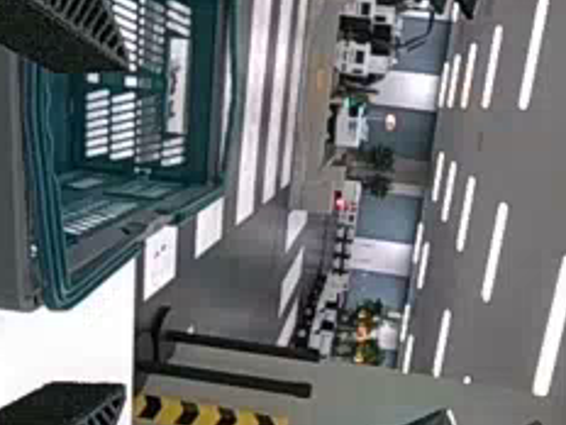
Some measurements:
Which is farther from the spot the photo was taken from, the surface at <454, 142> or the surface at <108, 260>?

the surface at <454, 142>

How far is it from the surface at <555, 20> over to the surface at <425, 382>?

about 4.26 m

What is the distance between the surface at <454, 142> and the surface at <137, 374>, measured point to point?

about 9.02 m

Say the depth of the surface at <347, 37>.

about 9.04 m

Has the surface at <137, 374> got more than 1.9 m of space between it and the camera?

yes

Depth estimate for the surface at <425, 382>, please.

about 3.14 m

